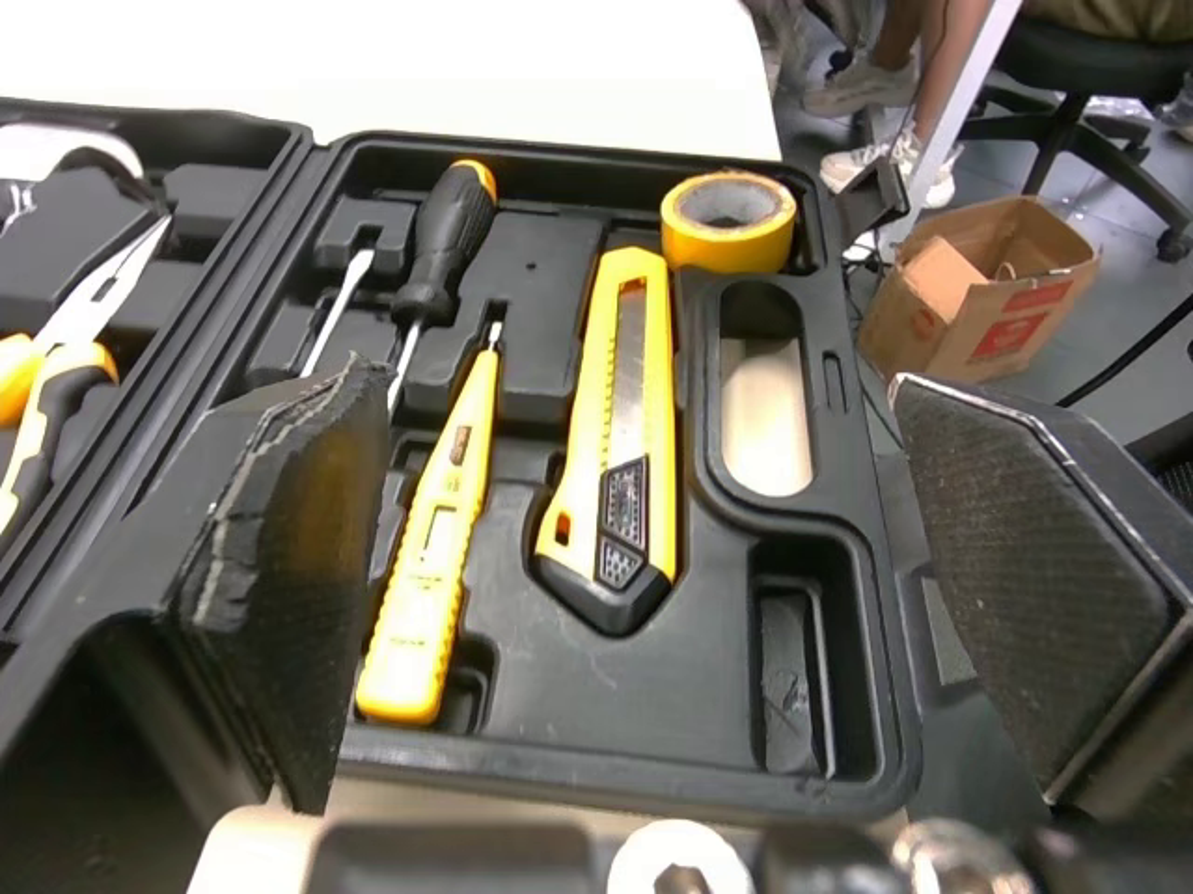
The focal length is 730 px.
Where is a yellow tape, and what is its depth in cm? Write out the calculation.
Location: (727, 218)
Endpoints: (662, 222), (795, 222)
Span in pixels = 795 - 662 = 133 px
Actual span ≈ 4.5 cm
Distance from the camera = focal length * actual span / span in pixels = 730 * 4.5 / 133 = 24.7 cm
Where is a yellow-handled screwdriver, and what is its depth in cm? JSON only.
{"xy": [399, 688], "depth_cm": 16.2}
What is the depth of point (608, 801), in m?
0.152
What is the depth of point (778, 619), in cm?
19.1
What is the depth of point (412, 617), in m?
0.172
